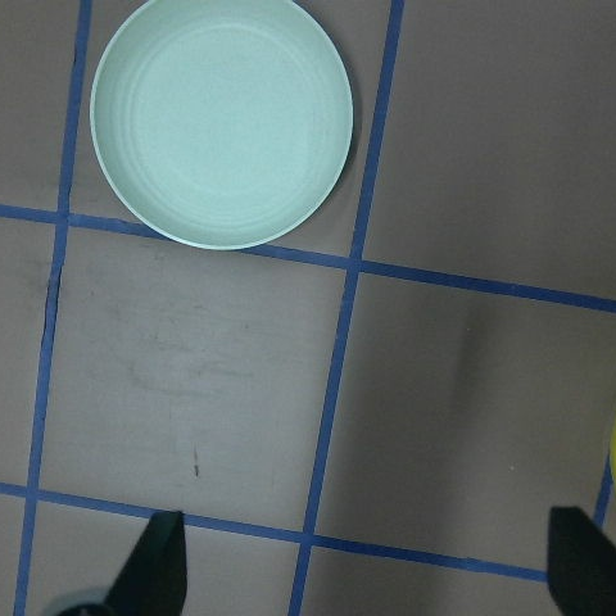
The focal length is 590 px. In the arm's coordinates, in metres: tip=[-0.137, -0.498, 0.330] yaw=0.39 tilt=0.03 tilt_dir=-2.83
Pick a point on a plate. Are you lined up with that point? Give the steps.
Plate: pixel (223, 103)
Going straight down, the gripper lands at: (343, 337)
Offset right in the image ≈ -0.094 m
Offset up in the image ≈ 0.190 m
Image right, in the arm's axes = (cos(yaw), sin(yaw)) = (cos(0.39), sin(0.39)) = (0.925, 0.380)
Image up, in the arm's axes = (-sin(yaw), cos(yaw)) = (-0.380, 0.925)
Move = offset right · image right + offset up · image up = -0.094 · (0.925, 0.380) + 0.190 · (-0.380, 0.925) = (-0.159, 0.140) m
Target = tip + move = (-0.137, -0.498) + (-0.159, 0.140) = (-0.296, -0.358) m
Length of the move = √((-0.159)² + 0.140²) = 0.212 m
Lined up (within 0.02 m)? 0.212 ≥ 0.02, so no
